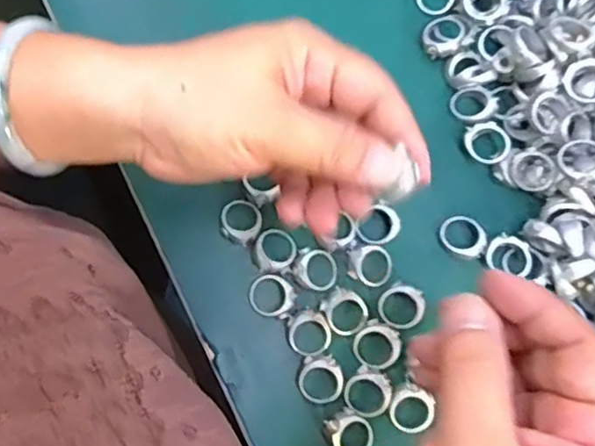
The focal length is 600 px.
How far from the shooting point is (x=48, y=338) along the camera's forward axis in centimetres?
18.6

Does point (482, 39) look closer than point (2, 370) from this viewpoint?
No

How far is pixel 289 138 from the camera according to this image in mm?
217

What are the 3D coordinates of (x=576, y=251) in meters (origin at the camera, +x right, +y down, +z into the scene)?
(0.133, 0.012, 0.325)

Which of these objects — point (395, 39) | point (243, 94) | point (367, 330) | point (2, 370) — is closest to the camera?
point (2, 370)

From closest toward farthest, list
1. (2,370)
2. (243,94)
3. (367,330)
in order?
(2,370)
(243,94)
(367,330)

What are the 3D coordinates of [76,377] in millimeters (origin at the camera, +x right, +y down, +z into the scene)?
(-72, 50, 190)

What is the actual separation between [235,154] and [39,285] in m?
0.083

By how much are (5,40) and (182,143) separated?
8.9cm

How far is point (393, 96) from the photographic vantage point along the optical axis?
233 mm

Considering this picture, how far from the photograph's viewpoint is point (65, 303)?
0.200 m

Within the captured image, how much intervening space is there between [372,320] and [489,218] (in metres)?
0.085

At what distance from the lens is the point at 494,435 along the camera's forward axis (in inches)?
8.14

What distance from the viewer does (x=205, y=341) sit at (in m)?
0.312

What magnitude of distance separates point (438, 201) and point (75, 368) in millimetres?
217

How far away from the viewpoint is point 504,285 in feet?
0.783

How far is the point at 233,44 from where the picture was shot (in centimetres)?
22.2

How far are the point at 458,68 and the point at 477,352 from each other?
0.608 feet

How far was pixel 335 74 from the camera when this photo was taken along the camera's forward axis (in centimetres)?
23.1

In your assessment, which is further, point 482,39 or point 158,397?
point 482,39

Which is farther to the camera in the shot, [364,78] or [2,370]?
[364,78]

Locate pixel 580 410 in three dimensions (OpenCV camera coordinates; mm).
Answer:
(87, 58, 217)

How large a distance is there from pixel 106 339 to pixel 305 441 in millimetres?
139
